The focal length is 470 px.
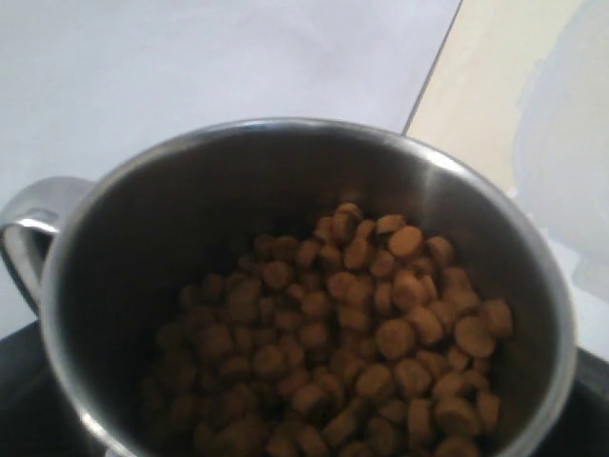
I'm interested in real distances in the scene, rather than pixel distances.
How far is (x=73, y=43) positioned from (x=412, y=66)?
0.249 meters

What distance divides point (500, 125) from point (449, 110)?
53 mm

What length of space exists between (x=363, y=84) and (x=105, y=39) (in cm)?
18.8

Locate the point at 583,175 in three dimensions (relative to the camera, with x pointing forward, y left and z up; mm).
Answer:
(280, -166, 19)

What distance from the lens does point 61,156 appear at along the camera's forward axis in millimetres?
302

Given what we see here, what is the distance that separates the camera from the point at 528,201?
30.9cm

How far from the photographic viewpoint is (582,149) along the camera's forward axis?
283mm

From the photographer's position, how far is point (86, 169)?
12.25 inches

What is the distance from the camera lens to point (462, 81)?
14.74 inches

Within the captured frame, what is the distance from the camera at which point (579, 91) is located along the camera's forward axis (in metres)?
0.292

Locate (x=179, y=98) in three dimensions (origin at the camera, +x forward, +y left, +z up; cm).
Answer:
(31.6, 8.3, 7.3)

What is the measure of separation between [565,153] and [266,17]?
21.0 cm

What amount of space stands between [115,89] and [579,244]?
11.73 inches

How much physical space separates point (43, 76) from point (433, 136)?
0.943 ft

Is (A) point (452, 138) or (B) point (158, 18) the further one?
(A) point (452, 138)

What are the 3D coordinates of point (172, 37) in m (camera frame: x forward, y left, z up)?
(0.299, 0.082, 0.108)

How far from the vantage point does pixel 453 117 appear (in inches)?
14.88

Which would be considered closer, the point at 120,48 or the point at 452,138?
the point at 120,48

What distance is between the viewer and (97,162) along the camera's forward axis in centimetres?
31.2

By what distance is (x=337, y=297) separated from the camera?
99mm
